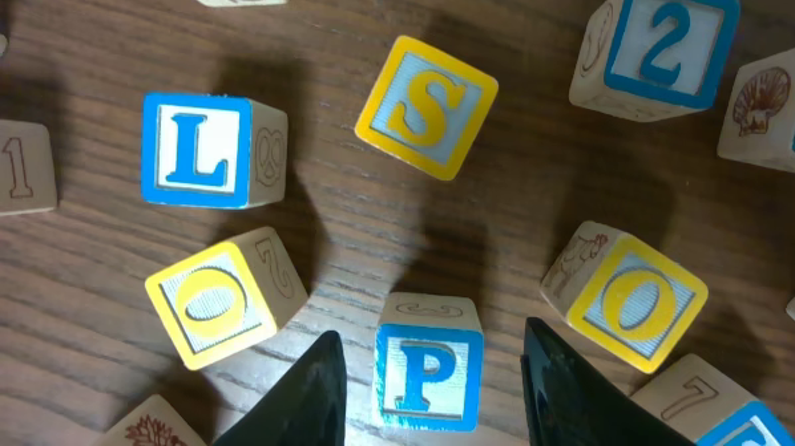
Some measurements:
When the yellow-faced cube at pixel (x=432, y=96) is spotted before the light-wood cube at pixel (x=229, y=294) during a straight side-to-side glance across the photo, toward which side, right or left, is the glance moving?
left
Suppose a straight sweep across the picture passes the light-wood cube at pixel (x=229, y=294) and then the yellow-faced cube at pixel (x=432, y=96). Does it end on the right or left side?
right
